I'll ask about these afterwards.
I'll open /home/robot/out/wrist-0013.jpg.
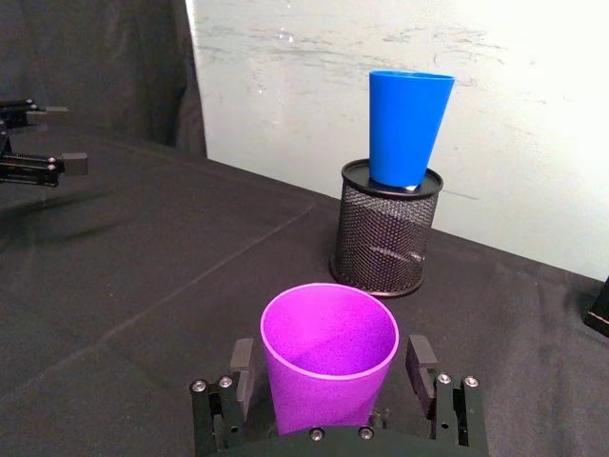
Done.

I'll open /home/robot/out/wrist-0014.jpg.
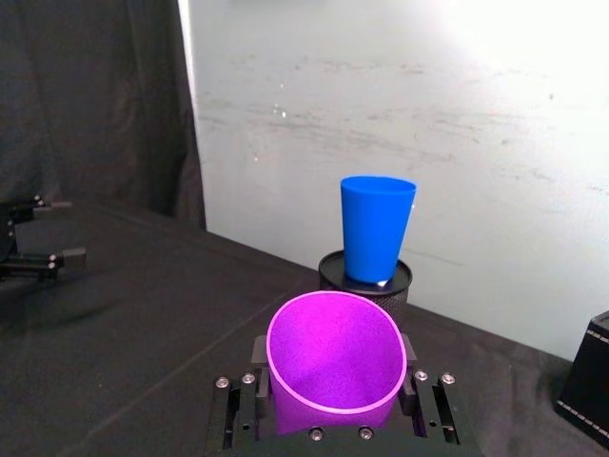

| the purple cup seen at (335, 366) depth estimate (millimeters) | 173 |
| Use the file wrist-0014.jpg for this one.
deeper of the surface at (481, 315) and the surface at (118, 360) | surface at (481, 315) |
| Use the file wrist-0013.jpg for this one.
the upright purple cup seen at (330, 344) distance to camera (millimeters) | 212 |
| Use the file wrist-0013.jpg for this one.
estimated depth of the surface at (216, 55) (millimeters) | 916 |
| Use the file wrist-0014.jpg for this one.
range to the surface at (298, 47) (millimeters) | 769 |
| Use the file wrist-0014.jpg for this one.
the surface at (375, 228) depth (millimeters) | 300 |
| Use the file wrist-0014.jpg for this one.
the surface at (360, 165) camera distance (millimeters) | 760 |
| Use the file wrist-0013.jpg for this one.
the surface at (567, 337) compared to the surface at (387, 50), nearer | surface at (567, 337) |
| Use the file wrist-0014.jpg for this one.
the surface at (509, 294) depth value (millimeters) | 657 |
